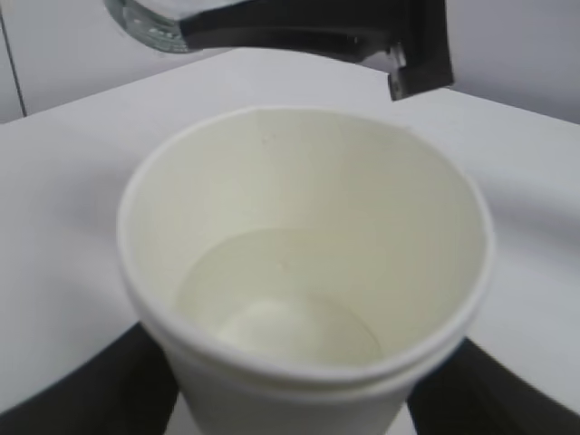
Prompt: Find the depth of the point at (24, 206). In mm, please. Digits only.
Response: 290

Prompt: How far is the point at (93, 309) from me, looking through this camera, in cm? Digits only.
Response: 22.5

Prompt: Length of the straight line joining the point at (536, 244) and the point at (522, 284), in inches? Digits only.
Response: 2.1

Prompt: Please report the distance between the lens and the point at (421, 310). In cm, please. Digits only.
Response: 11.0

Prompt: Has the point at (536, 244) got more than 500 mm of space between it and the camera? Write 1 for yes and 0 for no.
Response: 0

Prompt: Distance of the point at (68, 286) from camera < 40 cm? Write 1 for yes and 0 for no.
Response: 1

